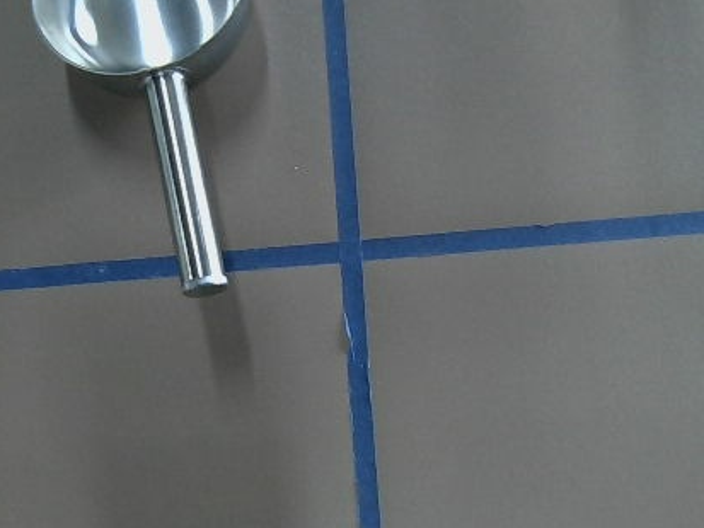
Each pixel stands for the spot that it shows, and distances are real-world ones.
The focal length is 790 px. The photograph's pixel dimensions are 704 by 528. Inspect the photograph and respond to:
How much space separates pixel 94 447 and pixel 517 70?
26.4cm

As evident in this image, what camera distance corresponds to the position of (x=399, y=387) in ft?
1.179

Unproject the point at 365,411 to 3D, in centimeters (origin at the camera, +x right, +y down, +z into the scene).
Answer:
(0.6, 6.8, 35.8)

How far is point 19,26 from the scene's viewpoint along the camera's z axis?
385 mm

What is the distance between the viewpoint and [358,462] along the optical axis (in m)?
0.356

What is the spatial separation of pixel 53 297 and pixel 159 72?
4.71 inches

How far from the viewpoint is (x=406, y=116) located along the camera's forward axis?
37.4cm

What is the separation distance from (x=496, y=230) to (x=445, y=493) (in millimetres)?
122

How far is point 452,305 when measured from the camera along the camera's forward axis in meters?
0.363

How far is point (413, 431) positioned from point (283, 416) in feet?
0.196

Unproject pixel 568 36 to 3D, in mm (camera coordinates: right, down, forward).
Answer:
(99, -105, 376)

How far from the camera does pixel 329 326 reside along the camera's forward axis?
1.193 feet

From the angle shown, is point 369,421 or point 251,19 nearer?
point 369,421

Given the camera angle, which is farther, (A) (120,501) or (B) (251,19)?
(B) (251,19)

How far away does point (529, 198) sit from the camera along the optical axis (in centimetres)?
36.8

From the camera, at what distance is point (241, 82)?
1.240ft

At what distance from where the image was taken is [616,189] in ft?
1.205

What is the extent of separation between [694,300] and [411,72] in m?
0.165

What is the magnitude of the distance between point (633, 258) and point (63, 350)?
0.267 m

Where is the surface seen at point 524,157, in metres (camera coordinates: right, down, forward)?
(0.079, -0.049, 0.370)
